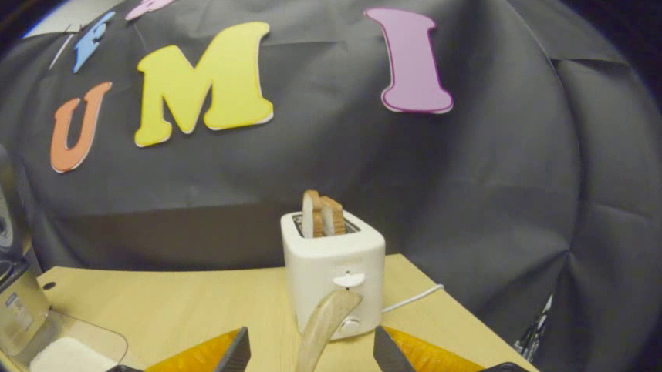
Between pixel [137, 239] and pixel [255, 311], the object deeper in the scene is pixel [137, 239].
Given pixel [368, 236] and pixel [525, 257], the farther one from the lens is pixel [525, 257].
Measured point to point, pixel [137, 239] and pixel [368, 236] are 56.8 cm apart.
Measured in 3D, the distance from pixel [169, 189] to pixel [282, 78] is 37.1 cm.
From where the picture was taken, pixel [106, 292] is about 36.3 cm away.
